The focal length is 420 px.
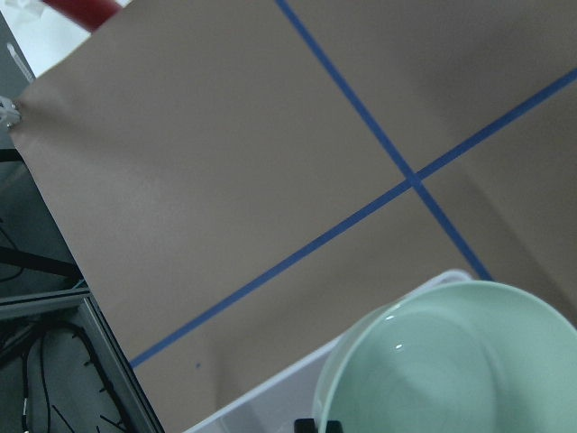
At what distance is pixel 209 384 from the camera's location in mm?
486

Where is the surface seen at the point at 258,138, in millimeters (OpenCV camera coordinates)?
(-36, -94, 488)

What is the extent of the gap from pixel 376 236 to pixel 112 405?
118.6 centimetres

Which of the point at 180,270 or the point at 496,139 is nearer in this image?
the point at 496,139

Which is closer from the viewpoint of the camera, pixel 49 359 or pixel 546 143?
pixel 546 143

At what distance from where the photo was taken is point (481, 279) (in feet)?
1.373

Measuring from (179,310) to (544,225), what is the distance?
0.404m

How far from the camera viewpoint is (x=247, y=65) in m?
0.498

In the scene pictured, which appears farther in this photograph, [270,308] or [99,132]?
[99,132]

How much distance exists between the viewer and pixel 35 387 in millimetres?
1362

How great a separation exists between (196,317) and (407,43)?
38.8cm

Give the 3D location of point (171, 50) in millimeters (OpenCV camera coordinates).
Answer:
(-147, -211, 525)

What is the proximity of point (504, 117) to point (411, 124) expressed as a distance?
90 millimetres

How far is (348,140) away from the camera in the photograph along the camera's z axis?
46.1 centimetres

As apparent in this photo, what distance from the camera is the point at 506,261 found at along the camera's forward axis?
41.3 centimetres

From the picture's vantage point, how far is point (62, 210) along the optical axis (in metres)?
0.554

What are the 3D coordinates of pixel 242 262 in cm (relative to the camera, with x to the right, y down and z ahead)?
(-5.4, 5.1, 48.4)

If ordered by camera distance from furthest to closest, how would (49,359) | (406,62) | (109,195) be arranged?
(49,359) > (109,195) > (406,62)

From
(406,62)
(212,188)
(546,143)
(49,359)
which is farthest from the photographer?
(49,359)

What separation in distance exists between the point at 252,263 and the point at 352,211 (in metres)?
0.128

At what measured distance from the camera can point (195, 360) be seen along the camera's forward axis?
0.492 metres

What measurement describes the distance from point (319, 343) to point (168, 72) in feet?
1.227

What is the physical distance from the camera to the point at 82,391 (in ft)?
4.315
